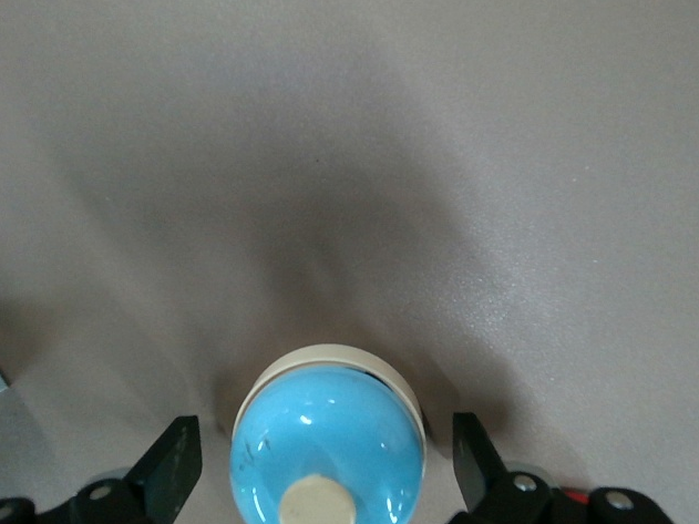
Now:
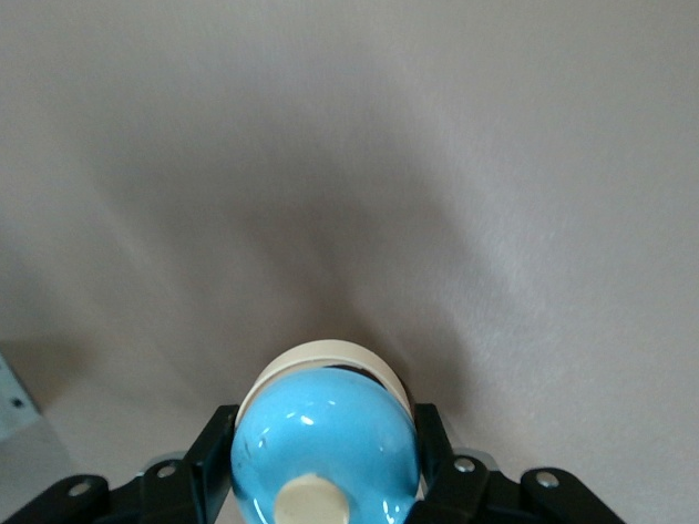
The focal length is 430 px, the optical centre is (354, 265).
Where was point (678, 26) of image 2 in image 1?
out of view
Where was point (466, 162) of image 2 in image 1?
[476, 103]
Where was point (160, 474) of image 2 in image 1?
on the gripper
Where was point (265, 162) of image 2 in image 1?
[254, 104]
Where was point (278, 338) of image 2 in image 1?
[269, 299]
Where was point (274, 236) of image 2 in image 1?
[264, 186]
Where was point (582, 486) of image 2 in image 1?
on the gripper
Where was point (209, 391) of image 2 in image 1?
[194, 359]
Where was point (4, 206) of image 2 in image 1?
out of view
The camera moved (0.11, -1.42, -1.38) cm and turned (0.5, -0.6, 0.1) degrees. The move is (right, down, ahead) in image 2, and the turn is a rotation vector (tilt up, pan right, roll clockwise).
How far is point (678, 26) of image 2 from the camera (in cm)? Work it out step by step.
In image 1: out of view, so can't triangulate
Estimated depth: about 14.0 cm
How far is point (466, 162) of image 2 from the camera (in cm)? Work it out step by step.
In image 1: (476, 103)
Lens distortion: small
Corrected for the turn = (476, 103) rotated by (-0.5, 0.6, -0.1) degrees = (480, 107)
Shift in y = 107 - 162 = -55 px
Pixels from centre = 107 - 265 = -158 px
Depth = (focal length * move down - pixels from centre * move ahead) / shift = (430 * (-1.42) - (-158) * (-1.38)) / (-55) = (-610.6 - 218.04) / (-55) = -828.64 / (-55) = 15.1 cm
